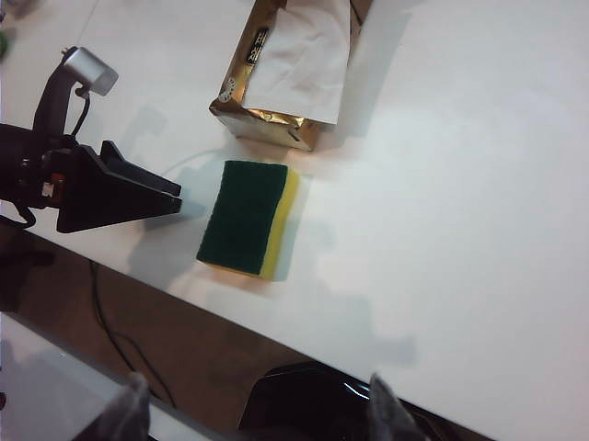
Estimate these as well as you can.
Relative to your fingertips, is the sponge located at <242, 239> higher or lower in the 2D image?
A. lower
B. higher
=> B
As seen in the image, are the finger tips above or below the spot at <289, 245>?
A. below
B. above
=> A
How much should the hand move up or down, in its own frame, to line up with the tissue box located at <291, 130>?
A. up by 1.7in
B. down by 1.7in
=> B
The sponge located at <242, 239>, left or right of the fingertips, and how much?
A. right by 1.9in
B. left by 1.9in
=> B
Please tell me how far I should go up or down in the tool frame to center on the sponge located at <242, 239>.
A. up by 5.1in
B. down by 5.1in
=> B
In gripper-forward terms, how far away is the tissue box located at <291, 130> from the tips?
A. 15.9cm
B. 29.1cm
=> B
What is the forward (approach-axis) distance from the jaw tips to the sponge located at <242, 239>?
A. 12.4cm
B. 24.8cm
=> B
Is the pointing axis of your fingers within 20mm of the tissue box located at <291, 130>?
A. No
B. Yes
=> A
